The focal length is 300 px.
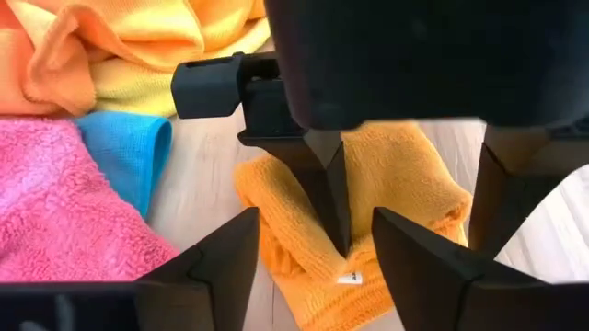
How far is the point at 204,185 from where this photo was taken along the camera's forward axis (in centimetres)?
19.4

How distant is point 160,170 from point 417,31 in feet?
0.609

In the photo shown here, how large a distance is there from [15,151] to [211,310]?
0.151 m

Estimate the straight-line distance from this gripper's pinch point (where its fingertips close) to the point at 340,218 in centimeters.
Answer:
3.5

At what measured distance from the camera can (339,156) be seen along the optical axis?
13.9 centimetres

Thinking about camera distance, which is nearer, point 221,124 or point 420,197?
point 420,197

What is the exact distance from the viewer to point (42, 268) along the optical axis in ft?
0.443

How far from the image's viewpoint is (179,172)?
0.652ft

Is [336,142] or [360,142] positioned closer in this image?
[336,142]

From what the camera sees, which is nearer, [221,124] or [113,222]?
[113,222]

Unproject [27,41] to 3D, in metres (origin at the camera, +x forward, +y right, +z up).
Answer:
(0.180, -0.162, 0.076)

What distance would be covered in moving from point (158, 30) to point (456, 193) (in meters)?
0.211

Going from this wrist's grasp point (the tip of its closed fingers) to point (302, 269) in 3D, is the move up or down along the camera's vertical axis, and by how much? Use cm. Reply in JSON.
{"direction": "down", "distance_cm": 3.4}

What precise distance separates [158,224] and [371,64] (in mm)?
170

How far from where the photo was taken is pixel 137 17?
199mm

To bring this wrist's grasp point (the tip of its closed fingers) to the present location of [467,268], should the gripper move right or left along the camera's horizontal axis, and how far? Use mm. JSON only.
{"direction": "right", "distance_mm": 27}

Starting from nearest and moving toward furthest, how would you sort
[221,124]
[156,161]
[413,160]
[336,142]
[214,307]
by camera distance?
[214,307] < [336,142] < [413,160] < [156,161] < [221,124]

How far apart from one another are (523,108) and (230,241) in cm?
6.7

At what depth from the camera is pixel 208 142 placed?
212 mm

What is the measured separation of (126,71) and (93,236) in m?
0.120

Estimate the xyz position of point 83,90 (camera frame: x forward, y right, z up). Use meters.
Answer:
(0.187, -0.133, 0.048)

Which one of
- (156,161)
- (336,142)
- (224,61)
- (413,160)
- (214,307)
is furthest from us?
(156,161)

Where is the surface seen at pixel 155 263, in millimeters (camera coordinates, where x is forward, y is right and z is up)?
(136, -63, -44)

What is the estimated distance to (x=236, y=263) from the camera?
0.262 ft

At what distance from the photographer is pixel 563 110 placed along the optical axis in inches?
1.84

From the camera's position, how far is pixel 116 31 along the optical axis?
19.2 centimetres

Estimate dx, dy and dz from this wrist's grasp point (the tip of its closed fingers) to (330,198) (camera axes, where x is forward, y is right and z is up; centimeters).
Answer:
(2.4, 0.6, 0.5)
